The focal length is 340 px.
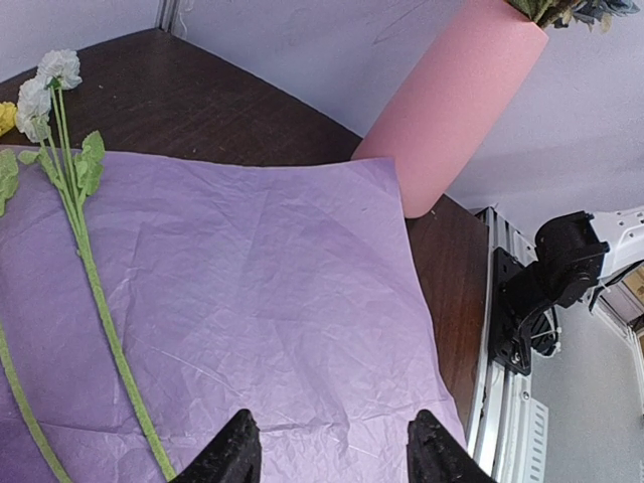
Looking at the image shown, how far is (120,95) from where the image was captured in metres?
0.343

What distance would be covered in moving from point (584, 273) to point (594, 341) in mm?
293

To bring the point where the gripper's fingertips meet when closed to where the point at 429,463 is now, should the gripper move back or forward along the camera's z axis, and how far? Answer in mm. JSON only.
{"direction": "back", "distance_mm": 21}

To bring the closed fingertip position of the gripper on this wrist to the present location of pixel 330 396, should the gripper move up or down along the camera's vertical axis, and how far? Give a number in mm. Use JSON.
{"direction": "down", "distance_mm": 56}

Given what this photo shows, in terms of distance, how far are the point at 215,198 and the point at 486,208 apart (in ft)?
1.506

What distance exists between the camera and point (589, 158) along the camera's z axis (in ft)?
1.391

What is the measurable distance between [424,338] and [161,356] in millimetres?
220

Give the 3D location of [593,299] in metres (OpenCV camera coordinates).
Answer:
(0.514, 0.093, 0.523)

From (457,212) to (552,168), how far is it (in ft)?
0.623

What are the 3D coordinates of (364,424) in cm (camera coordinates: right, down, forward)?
(2.6, 13.1, 23.4)

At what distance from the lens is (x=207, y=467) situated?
0.200ft

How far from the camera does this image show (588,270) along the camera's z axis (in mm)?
291

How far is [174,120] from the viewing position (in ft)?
1.163

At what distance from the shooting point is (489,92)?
10.89 inches

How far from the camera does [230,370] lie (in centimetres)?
22.3

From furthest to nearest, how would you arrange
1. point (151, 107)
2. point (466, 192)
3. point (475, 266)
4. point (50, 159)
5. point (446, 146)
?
1. point (466, 192)
2. point (475, 266)
3. point (151, 107)
4. point (446, 146)
5. point (50, 159)

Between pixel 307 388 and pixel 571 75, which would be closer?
pixel 307 388

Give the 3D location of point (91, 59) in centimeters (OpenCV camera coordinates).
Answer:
(-35.8, -28.6, 36.2)

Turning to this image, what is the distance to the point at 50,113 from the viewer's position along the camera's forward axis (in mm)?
273

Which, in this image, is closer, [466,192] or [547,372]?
[547,372]

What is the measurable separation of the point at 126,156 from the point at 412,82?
1.001 ft

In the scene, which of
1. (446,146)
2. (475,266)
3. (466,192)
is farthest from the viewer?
(466,192)

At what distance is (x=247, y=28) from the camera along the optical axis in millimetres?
504

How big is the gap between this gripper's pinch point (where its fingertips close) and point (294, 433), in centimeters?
14.4

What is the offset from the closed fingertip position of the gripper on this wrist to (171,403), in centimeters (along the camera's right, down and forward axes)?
(-10.7, 4.7, 9.9)

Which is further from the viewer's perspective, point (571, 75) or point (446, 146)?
point (571, 75)

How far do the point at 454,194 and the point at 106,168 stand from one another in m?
0.521
